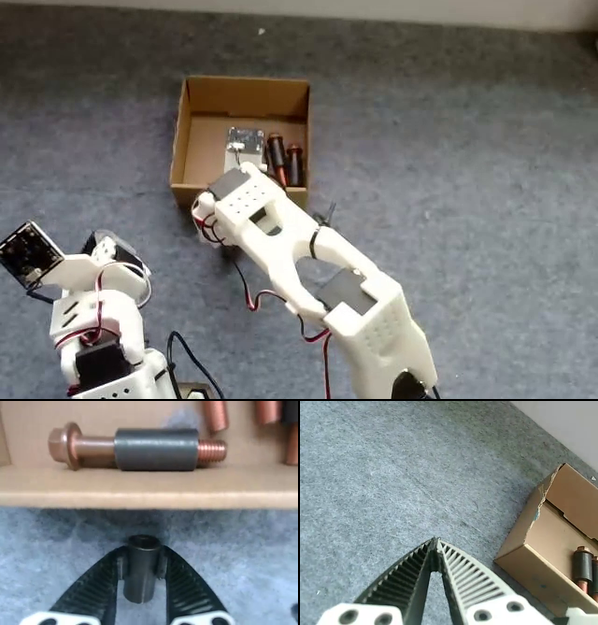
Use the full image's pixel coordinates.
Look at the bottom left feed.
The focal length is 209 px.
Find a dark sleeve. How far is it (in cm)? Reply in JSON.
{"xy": [140, 581], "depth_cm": 11.0}
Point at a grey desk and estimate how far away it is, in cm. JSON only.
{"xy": [260, 550], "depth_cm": 11.6}
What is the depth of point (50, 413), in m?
0.096
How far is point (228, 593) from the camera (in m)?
0.127
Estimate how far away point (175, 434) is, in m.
0.082
